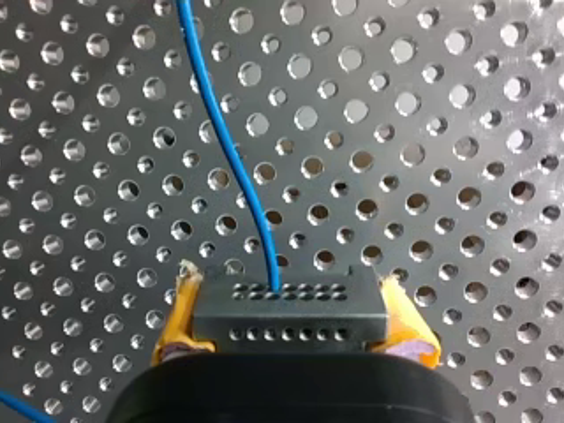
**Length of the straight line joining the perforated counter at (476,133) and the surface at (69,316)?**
They're about 7.7 in apart.

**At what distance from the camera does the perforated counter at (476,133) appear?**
Roughly 8.2 in from the viewpoint.

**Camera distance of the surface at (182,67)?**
Depth: 8.5 in.

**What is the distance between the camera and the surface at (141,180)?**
Roughly 8.9 in.

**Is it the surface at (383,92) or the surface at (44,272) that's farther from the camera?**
My answer is the surface at (44,272).

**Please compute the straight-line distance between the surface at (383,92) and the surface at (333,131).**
approx 0.9 in

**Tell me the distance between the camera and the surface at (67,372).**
Depth: 9.9 in.

